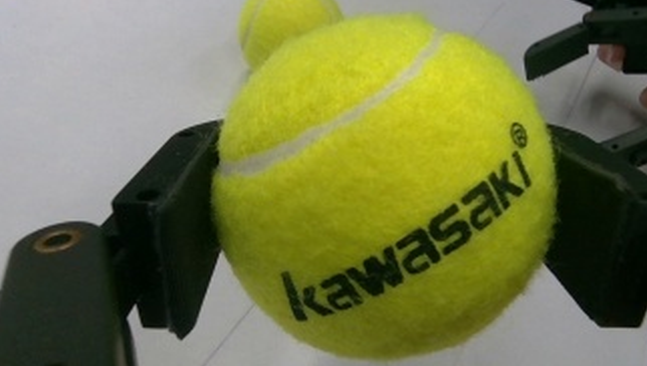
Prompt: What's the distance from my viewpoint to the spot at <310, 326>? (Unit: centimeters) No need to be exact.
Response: 7 cm.

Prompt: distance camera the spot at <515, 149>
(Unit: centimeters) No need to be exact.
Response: 6 cm.

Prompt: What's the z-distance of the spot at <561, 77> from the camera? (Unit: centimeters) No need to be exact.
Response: 34 cm.

